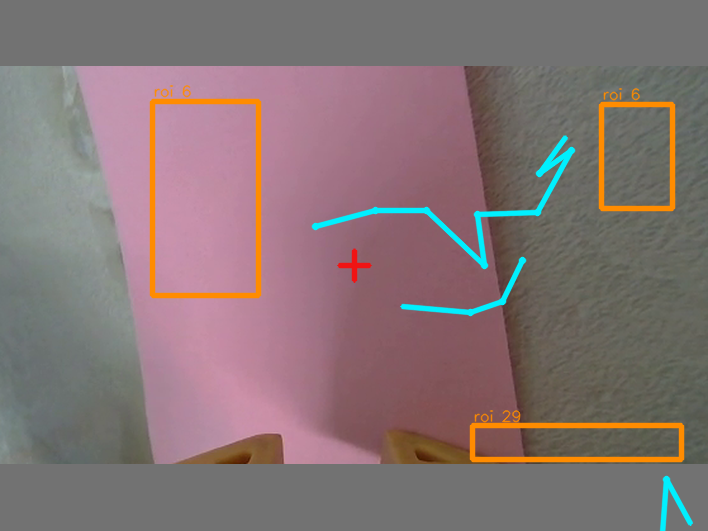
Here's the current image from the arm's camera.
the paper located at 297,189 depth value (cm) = 9.0
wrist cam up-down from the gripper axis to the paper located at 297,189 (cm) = up by 4.6
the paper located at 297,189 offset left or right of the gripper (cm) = left by 0.7
